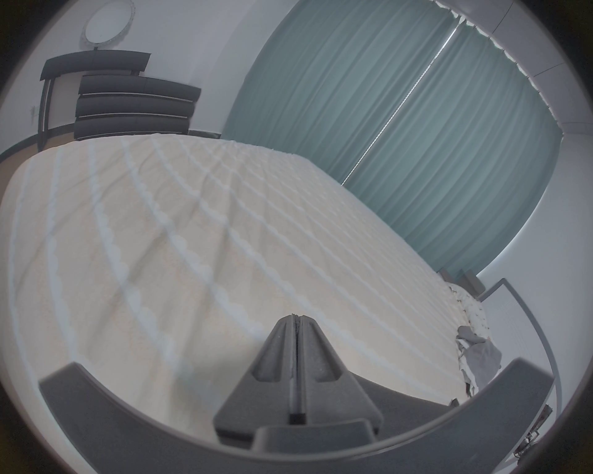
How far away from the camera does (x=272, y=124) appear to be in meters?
1.464

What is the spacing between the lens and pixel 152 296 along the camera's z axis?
0.382 feet

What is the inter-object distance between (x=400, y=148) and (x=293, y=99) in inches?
43.14

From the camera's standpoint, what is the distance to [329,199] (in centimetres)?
64.4

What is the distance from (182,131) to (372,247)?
2.025m

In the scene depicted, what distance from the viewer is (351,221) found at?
586mm

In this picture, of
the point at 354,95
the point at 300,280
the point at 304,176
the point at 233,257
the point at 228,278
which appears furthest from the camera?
the point at 354,95

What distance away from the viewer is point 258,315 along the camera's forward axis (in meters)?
0.168

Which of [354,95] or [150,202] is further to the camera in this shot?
[354,95]

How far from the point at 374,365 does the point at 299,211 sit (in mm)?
361

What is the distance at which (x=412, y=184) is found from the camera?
114.1 cm

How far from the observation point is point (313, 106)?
1.229 m

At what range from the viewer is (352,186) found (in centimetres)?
137.8

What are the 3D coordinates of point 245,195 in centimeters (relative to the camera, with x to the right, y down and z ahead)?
(-10.7, -8.9, 32.9)

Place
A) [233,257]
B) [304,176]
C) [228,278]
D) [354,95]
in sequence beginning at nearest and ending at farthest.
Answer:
1. [228,278]
2. [233,257]
3. [304,176]
4. [354,95]

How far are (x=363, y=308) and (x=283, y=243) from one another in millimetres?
192

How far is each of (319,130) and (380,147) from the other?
0.569 meters

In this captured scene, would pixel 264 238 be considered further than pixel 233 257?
Yes

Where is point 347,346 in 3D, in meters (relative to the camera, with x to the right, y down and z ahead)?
(0.073, 0.154, 0.193)

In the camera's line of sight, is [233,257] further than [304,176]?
No

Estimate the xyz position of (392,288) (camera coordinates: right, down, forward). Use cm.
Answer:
(26.7, 14.2, 39.0)

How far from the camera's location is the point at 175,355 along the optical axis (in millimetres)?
96

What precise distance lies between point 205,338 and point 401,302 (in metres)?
0.442
